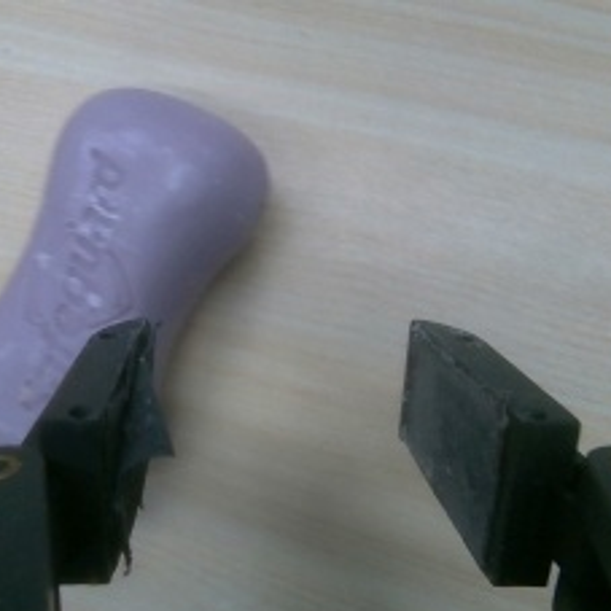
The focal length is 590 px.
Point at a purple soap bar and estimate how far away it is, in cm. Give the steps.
Position in the image: (157, 189)
Edge pixels: (24, 250), (182, 325)
Apparent size = √((182 − 24)² + (325 − 250)²) = 175 px
True size ≈ 3.8 cm
Depth = focal length × true size ÷ apparent size = 590 × 3.8 ÷ 175 = 12.8 cm
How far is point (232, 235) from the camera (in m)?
0.129
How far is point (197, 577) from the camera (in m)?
0.145
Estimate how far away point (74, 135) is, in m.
0.127
